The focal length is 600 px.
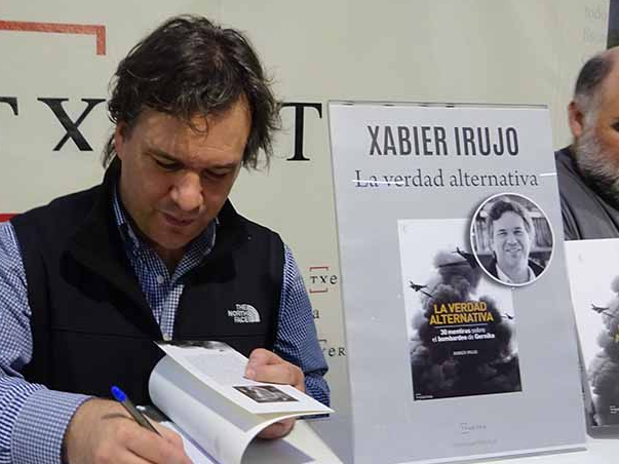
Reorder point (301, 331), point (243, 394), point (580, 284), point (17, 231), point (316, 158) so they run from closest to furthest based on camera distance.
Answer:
point (243, 394)
point (580, 284)
point (17, 231)
point (301, 331)
point (316, 158)

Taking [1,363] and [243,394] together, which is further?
[1,363]

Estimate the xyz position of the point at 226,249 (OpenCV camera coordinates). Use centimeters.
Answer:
(-16, 4, 117)

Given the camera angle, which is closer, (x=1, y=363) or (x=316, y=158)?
(x=1, y=363)

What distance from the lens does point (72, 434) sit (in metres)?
0.66

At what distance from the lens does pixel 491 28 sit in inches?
71.7

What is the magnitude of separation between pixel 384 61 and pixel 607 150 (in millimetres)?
724

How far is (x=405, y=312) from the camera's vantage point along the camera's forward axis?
72 cm

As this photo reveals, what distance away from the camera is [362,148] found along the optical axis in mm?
746

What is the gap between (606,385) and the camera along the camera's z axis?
0.81 metres

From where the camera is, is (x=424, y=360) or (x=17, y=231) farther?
(x=17, y=231)

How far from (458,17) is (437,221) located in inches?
48.6

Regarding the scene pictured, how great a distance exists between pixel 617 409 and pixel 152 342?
2.43ft

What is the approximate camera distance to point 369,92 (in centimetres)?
176

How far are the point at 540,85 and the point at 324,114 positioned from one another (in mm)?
686

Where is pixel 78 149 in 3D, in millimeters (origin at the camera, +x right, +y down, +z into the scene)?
(-610, -218, 1561)

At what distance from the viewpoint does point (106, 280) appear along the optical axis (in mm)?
1044

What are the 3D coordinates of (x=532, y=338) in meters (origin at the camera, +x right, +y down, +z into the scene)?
(0.28, 0.14, 0.77)

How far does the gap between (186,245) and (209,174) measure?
208 millimetres

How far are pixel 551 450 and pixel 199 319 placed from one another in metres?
0.63

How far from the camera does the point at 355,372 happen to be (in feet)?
2.28

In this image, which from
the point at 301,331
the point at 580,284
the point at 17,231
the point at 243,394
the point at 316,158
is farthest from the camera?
the point at 316,158

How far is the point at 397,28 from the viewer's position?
5.74 ft
